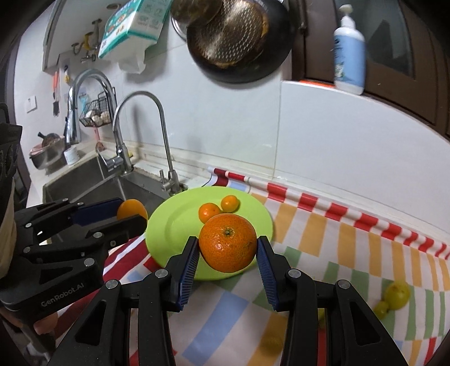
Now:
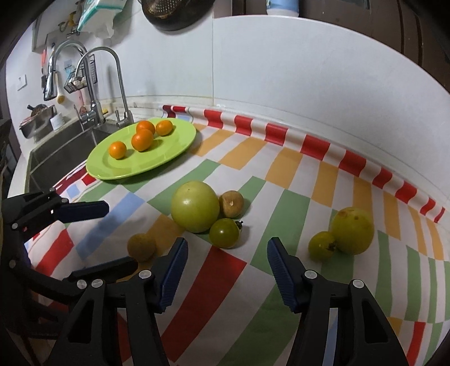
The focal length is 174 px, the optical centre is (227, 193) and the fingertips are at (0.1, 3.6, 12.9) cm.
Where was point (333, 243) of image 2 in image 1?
[388, 308]
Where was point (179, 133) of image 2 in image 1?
[247, 211]
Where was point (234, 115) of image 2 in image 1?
[300, 192]
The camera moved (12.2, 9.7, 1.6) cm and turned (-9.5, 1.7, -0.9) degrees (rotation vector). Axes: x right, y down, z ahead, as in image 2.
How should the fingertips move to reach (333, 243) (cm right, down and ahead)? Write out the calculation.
Same point in image 1: (388, 308)
Lens distortion: too large to triangulate
Depth: about 13.3 cm
Right of the camera: about 9.7 cm
Down from the camera: about 4.6 cm
From the fingertips = (right, down, depth) - fingertips = (9.7, 4.6, 13.3) - (0.1, 3.6, 12.9) = (9.6, 1.0, 0.4) cm
Between the fingers? no
